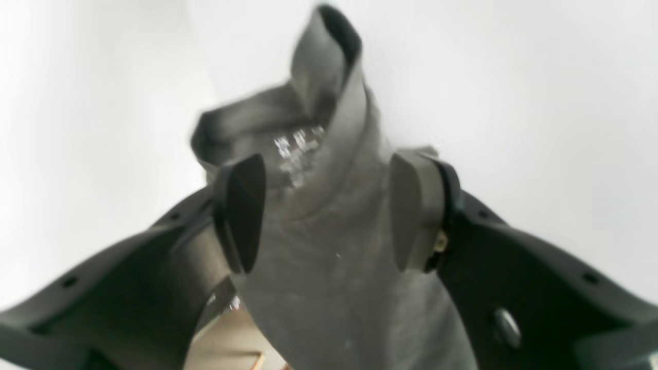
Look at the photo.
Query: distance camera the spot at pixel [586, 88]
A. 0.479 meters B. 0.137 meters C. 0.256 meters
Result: B
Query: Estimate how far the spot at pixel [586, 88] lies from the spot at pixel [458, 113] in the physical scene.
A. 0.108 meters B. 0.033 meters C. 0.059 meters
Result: C
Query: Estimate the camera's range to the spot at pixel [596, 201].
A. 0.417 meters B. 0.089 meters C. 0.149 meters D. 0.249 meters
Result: C
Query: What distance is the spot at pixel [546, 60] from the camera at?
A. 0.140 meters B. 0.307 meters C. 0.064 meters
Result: A
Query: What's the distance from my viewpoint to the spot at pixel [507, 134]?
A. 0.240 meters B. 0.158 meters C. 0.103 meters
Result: B
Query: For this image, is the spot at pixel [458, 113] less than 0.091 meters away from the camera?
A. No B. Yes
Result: A
